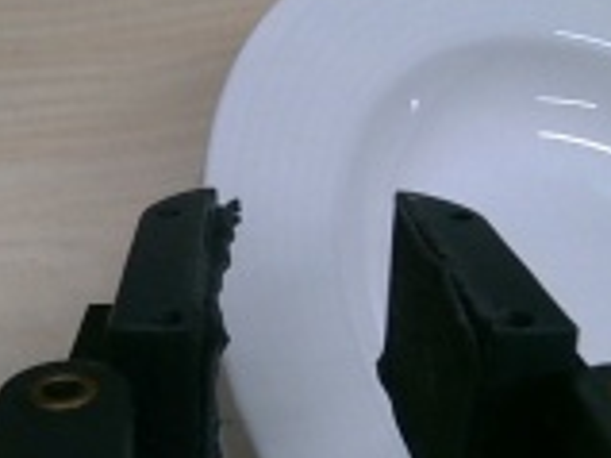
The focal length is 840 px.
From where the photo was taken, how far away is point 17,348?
0.179 metres

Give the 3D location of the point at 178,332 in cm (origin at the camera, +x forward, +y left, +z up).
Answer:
(7.9, 1.2, -1.0)

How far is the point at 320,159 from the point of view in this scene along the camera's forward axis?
180 mm

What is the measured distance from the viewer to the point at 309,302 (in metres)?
0.161

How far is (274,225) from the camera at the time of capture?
166 millimetres

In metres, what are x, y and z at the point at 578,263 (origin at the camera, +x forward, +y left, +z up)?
(0.233, -0.073, -0.009)

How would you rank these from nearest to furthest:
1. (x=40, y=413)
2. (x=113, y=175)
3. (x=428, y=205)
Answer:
(x=40, y=413) < (x=428, y=205) < (x=113, y=175)

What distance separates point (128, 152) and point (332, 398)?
9.5cm

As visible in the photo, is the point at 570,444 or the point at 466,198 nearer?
the point at 570,444

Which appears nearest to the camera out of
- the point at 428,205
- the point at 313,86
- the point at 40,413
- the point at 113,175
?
the point at 40,413

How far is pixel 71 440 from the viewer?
0.214ft

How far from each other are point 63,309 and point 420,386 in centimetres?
11.5

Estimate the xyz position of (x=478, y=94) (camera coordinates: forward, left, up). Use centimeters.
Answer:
(22.4, -4.5, 3.5)

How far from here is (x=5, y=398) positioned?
0.070 m

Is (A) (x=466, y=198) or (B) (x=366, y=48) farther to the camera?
(A) (x=466, y=198)

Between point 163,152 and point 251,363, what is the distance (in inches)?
3.43

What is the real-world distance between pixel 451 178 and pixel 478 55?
33mm

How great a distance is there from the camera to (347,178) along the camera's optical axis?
18.3 centimetres

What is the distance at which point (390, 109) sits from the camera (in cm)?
20.2

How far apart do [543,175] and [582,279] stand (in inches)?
1.23

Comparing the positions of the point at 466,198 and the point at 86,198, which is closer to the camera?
the point at 86,198

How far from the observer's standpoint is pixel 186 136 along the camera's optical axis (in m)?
0.223
